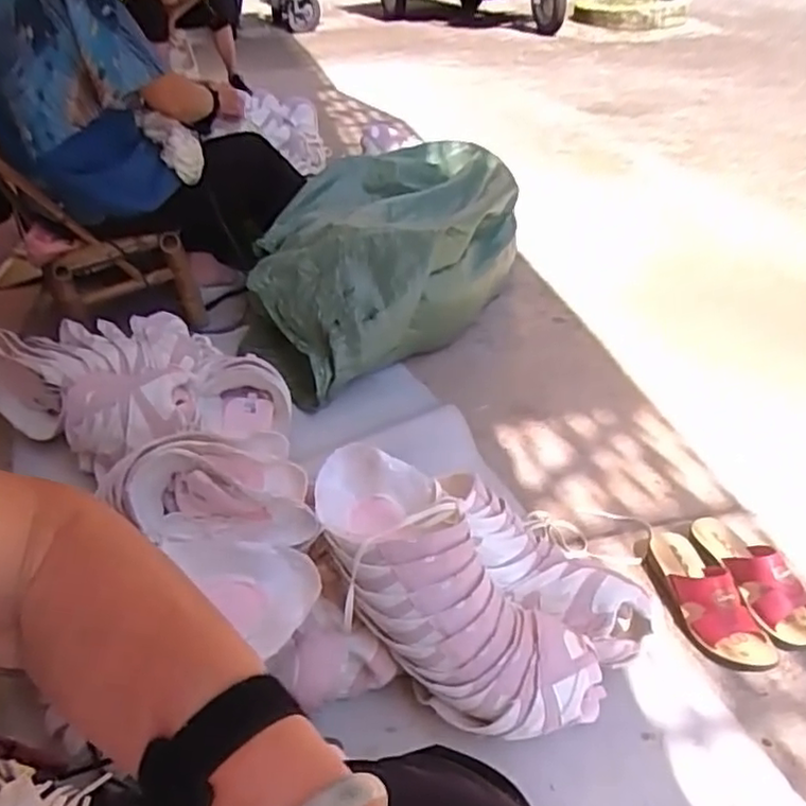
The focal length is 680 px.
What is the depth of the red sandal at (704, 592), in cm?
93.6
